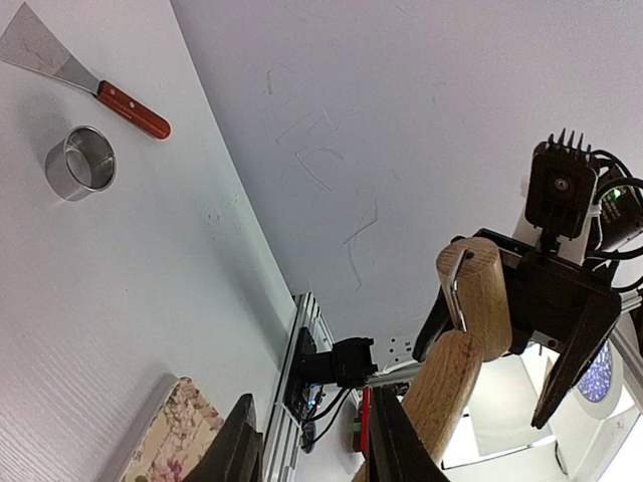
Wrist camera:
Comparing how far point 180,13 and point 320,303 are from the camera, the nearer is point 180,13.
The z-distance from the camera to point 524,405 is 357.8 cm.
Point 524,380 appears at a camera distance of 379.2 cm.
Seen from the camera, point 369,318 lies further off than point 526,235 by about 55.0 cm.
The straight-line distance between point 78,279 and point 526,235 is 37.3 cm.
